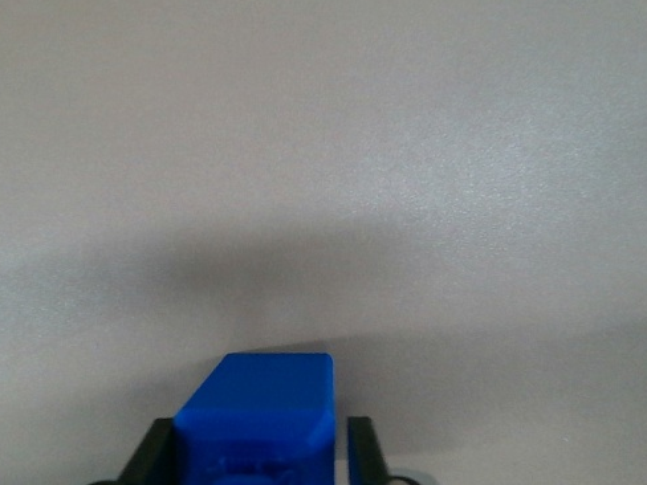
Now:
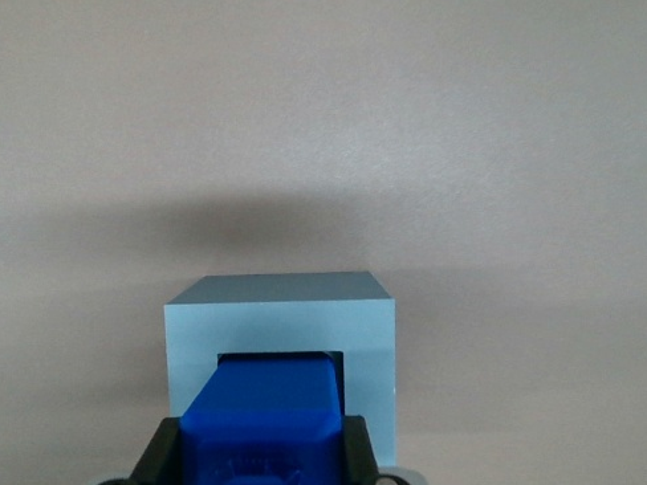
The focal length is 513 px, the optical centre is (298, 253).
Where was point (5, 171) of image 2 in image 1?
[505, 181]
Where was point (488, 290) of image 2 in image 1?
out of view
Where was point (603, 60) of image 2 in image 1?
out of view
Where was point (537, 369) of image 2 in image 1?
out of view
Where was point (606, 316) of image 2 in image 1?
out of view
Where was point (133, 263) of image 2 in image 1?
out of view
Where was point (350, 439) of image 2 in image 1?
on the gripper
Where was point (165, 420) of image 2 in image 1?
on the gripper
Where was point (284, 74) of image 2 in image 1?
out of view
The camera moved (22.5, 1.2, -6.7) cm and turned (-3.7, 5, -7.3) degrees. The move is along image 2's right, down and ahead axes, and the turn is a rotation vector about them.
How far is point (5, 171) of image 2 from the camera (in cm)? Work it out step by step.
Same point in image 1: (505, 181)
Lens distortion: small
With the camera's turn undone = (505, 181) rotated by (3.7, -5, 7.3) degrees = (466, 173)
Parallax in x = 466 - 5 = 461 px
Pixels from centre = 466 - 298 = 168 px
Depth = (focal length · move right - pixels from centre · move ahead) / parallax = (513 · 22.5 - 168 · (-6.7)) / 461 = (11542.5 - (-1125.6)) / 461 = 12668.1 / 461 = 27.5 cm
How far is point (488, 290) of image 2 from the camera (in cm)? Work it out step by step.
Same point in image 1: out of view, so can't triangulate
Estimated depth ≈ 27.4 cm
